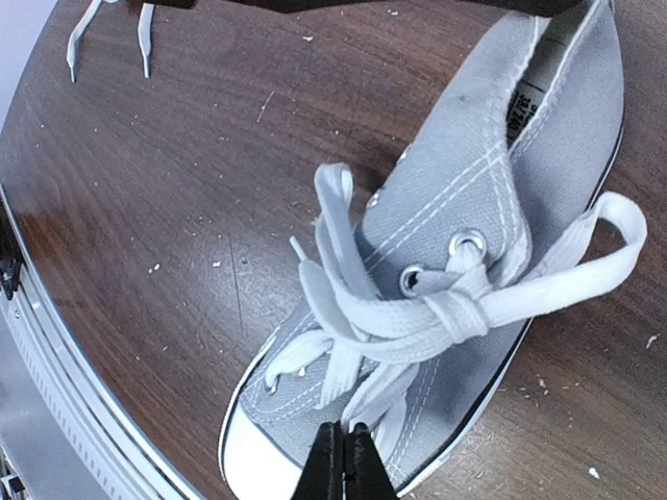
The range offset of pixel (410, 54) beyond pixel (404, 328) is 68 millimeters.
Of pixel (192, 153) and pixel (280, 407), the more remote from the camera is pixel (192, 153).
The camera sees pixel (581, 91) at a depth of 86 millimeters.
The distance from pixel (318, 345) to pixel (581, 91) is 116 millimeters.
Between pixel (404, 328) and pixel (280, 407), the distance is 61 millimeters.
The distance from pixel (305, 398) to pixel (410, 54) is 153 millimeters.
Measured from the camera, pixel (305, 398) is 109 millimeters away.
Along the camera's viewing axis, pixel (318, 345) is 105 millimeters out.
